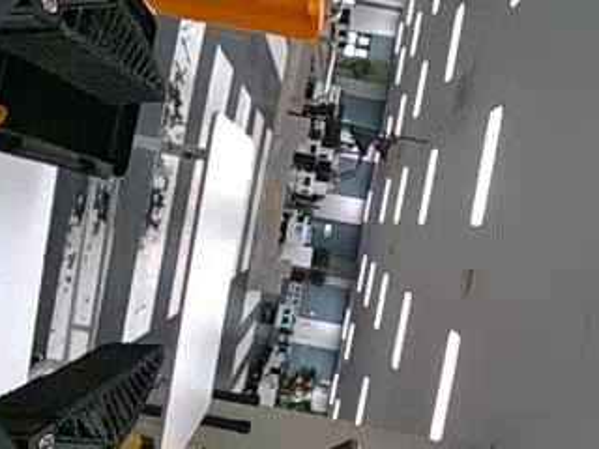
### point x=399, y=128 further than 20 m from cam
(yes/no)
No.

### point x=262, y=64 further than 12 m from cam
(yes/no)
No.

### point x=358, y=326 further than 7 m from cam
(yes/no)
Yes.

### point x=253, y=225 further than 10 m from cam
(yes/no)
No.

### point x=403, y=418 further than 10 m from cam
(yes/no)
No.

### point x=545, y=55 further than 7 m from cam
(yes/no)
No.

